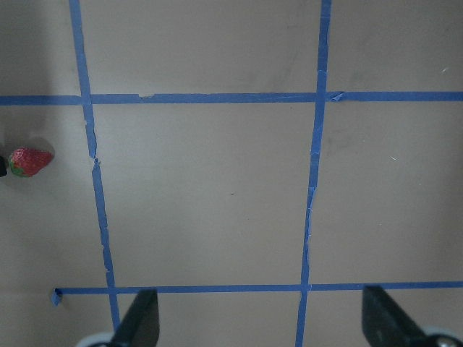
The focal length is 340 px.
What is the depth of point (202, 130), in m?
0.360
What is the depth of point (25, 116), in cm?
35.1
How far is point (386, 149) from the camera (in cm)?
37.1
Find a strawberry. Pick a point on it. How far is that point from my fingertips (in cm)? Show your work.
Where the fingertips would meet: at (258, 295), depth ≈ 16.0 cm
Strawberry: at (27, 162), depth ≈ 34.0 cm
Forward = object depth − fingertip depth = 34.0 − 16.0 = 18.0 cm
Right of the fingertips ≈ -22.0 cm
Down from the fingertips ≈ -7.0 cm
Total distance = √(forward² + right² + down²) = √(18.0² + (-22.0)² + (-7.0)²) = 29.3 cm
